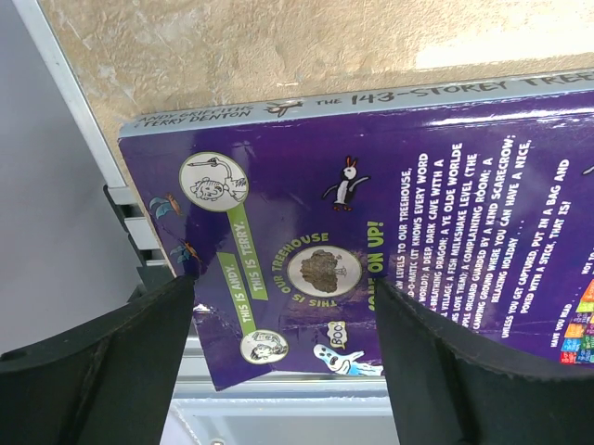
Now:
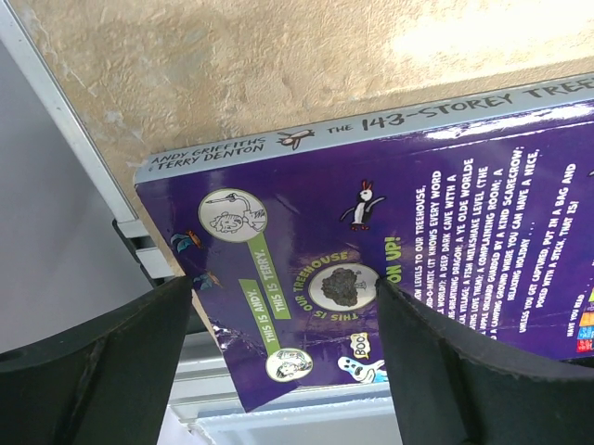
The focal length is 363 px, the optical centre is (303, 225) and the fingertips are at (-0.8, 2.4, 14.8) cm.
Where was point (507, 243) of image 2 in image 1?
[494, 240]
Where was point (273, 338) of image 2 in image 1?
[249, 319]
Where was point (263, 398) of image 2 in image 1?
[235, 378]
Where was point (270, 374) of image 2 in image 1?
[244, 355]
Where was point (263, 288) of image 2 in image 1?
[241, 264]
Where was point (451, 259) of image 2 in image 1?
[435, 251]
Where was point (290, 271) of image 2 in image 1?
[269, 247]
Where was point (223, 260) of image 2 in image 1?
[202, 229]
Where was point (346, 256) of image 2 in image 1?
[327, 237]
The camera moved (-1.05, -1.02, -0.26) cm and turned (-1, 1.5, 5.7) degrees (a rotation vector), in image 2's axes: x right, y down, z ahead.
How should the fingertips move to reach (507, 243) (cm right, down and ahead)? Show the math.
In image 1: (494, 240)
Lens distortion: small
Corrected for the turn = (494, 240) rotated by (1, -1.5, -5.7) degrees = (482, 215)
Shift in y = 215 - 243 = -28 px
Pixels from centre = 215 - 225 = -10 px
Depth = (focal length · move down - pixels from centre · move ahead) / shift = (363 · (-1.02) - (-10) · (-0.26)) / (-28) = (-370.26 - 2.6) / (-28) = -372.86 / (-28) = 13.3 cm
Right of the camera = (x - centre x) · depth / focal length = (507 - 303) · 13.3 / 363 = 7.5 cm
Down from the camera = (y - centre y) · depth / focal length = (243 - 225) · 13.3 / 363 = 0.7 cm
Offset = (right, down, depth) - fingertips = (7.5, 0.7, 13.3) - (-0.8, 2.4, 14.8) = (8.3, -1.7, -1.5) cm
If I closed now, would that point be between the fingertips? no
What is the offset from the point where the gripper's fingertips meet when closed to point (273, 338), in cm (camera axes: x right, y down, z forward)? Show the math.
In image 1: (249, 319)
Lens distortion: small
Corrected for the turn = (249, 319) rotated by (1, -1.5, -5.7) degrees = (249, 318)
Shift in x = 249 - 273 = -24 px
Pixels from centre = 249 - 303 = -54 px
Depth = (focal length · move right - pixels from centre · move ahead) / shift = (363 · (-1.05) - (-54) · (-0.26)) / (-24) = (-381.15 - 14.04) / (-24) = -395.19 / (-24) = 16.5 cm
Right of the camera = (x - centre x) · depth / focal length = (273 - 303) · 16.5 / 363 = -1.4 cm
Down from the camera = (y - centre y) · depth / focal length = (338 - 225) · 16.5 / 363 = 5.1 cm
Offset = (right, down, depth) - fingertips = (-1.4, 5.1, 16.5) - (-0.8, 2.4, 14.8) = (-0.6, 2.7, 1.7) cm
If I closed now, would that point be between the fingertips? no
